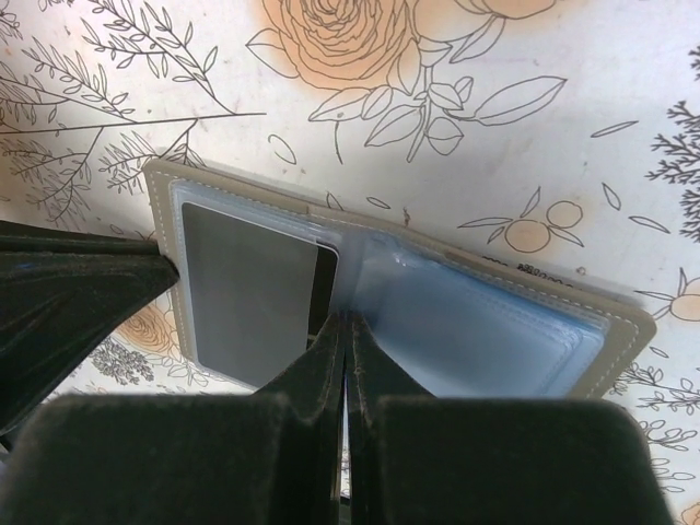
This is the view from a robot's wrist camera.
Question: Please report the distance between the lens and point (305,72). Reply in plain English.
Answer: Roughly 0.113 metres from the viewpoint.

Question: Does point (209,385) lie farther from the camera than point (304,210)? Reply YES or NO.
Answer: YES

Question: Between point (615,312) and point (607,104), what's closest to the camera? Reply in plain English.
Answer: Point (607,104) is nearer the lens.

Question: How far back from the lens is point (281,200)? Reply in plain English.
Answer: 0.136 metres or so.

